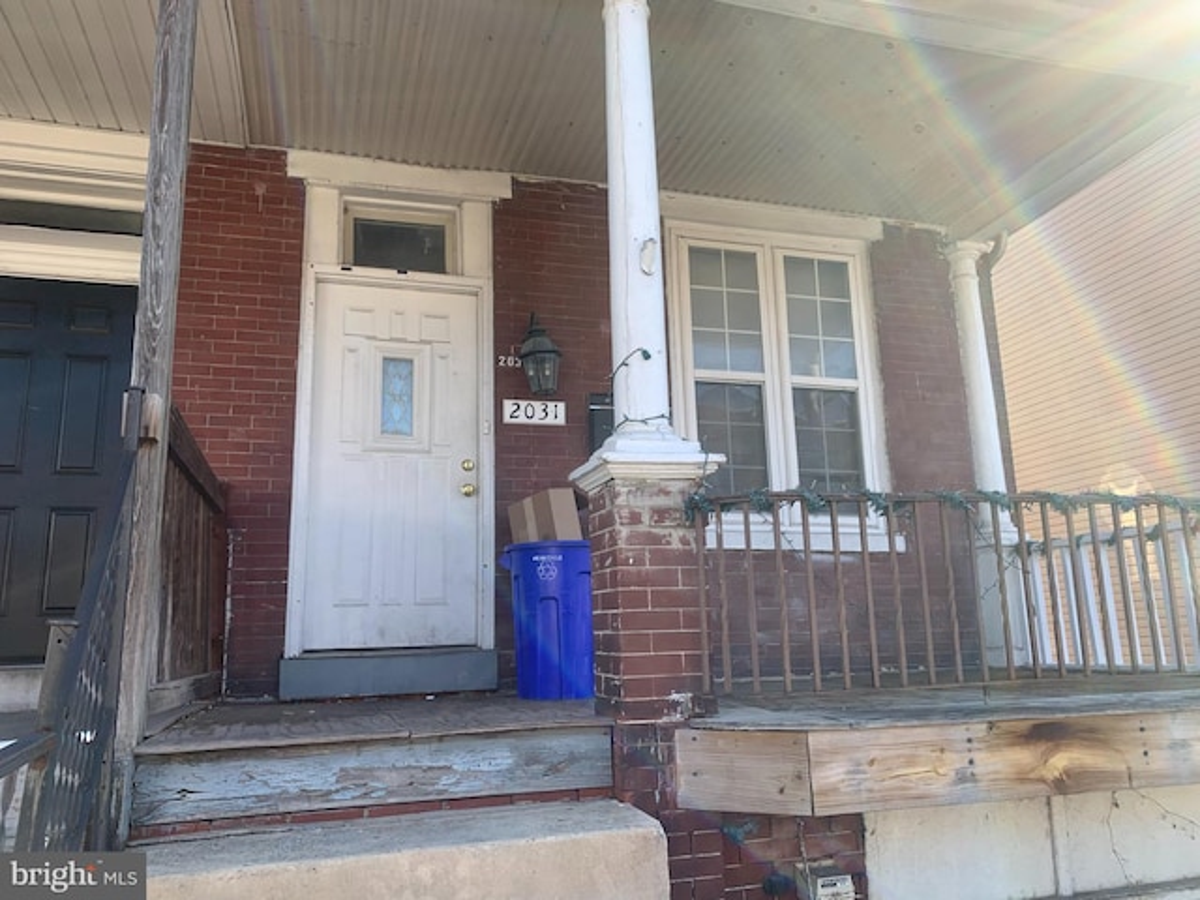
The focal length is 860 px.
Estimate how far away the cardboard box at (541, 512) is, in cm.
389.5
